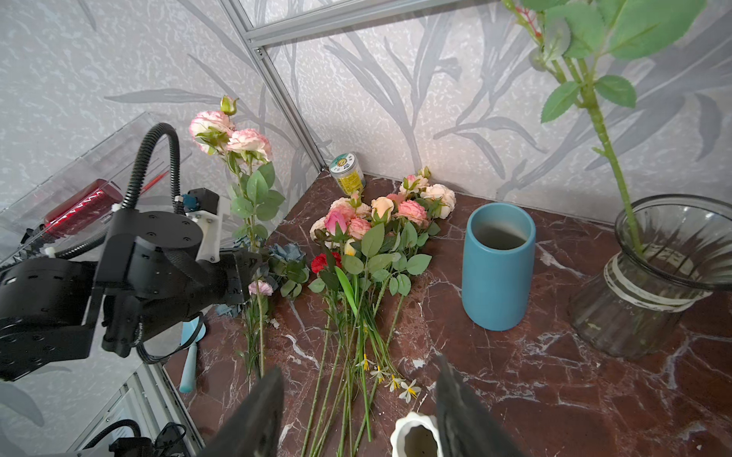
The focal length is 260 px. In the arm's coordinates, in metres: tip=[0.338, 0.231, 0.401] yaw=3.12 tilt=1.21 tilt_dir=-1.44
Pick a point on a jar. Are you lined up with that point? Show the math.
Jar: at (626, 310)
Going straight down, the gripper lands at: (454, 447)
Error right in the image ≈ 0.224 m
Error up in the image ≈ 0.108 m
Image right, in the arm's axes = (cos(yaw), sin(yaw)) = (cos(3.12), sin(3.12)) = (-1.000, 0.022)
Image up, in the arm's axes = (-sin(yaw), cos(yaw)) = (-0.022, -1.000)
Move = error right * image right + error up * image up = 0.224 * (-1.000, 0.022) + 0.108 * (-0.022, -1.000) = (-0.226, -0.103) m
New position = tip + move = (0.338, 0.231) + (-0.226, -0.103) = (0.112, 0.128) m
Length of the move = sqrt((-0.226)^2 + (-0.103)^2) = 0.248 m
Lined up (within 0.02 m)? 0.248 >= 0.02, so no
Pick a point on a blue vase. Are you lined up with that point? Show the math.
Blue vase: at (501, 229)
Going straight down, the gripper lands at: (454, 447)
Error right in the image ≈ 0.121 m
Error up in the image ≈ 0.201 m
Image right, in the arm's axes = (cos(yaw), sin(yaw)) = (cos(3.12), sin(3.12)) = (-1.000, 0.022)
Image up, in the arm's axes = (-sin(yaw), cos(yaw)) = (-0.022, -1.000)
Move = error right * image right + error up * image up = 0.121 * (-1.000, 0.022) + 0.201 * (-0.022, -1.000) = (-0.125, -0.198) m
New position = tip + move = (0.338, 0.231) + (-0.125, -0.198) = (0.213, 0.033) m
Length of the move = sqrt((-0.125)^2 + (-0.198)^2) = 0.234 m
Lined up (within 0.02 m)? 0.234 >= 0.02, so no
